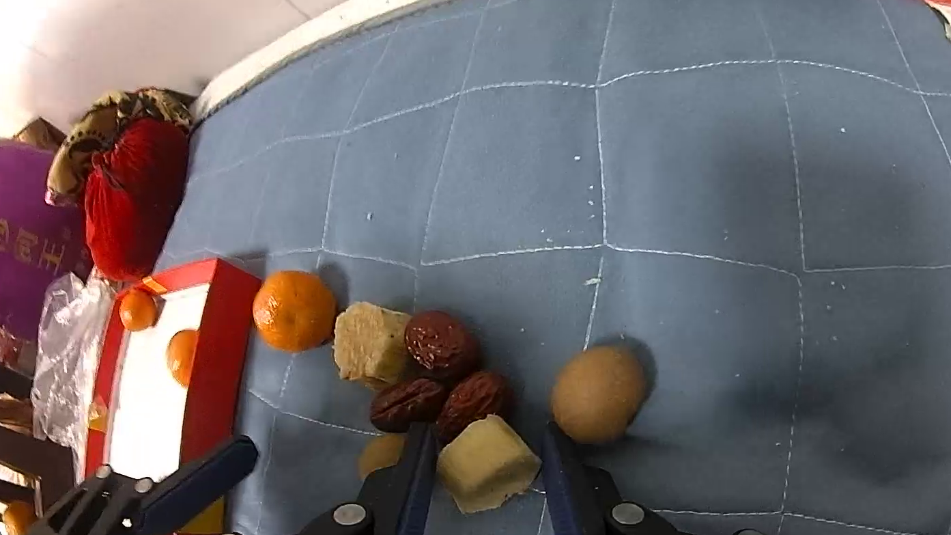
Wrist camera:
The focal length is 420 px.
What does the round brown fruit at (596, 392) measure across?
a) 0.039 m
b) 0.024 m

b

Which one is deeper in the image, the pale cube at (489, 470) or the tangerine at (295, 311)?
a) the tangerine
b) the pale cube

a

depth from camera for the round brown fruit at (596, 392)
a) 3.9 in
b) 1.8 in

a

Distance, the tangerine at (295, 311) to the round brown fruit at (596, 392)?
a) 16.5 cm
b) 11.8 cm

b

